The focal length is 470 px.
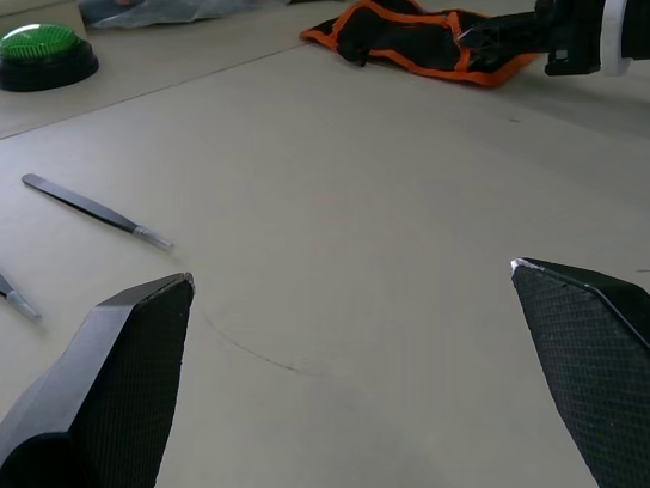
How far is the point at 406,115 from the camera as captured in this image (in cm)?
32.7

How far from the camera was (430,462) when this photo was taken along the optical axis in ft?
0.481

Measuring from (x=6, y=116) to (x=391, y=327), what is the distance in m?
0.311

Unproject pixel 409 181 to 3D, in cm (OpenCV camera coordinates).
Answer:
(4.6, -3.5, 25.9)

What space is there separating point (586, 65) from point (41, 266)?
1.120ft

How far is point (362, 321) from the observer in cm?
18.9

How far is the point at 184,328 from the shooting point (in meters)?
0.094

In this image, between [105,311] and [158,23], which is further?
[158,23]

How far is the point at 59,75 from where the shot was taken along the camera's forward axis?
0.357 m

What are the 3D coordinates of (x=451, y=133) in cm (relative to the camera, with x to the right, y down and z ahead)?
(8.2, -7.2, 30.6)

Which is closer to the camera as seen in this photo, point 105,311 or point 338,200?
point 105,311

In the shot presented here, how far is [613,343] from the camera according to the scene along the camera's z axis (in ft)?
0.231

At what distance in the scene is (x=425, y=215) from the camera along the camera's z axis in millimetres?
237

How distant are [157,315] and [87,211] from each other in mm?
184

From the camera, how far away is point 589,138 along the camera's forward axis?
303mm

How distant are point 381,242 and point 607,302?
151 millimetres

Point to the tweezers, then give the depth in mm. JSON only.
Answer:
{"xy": [93, 207], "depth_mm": 237}

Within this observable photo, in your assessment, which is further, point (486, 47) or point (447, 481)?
point (486, 47)
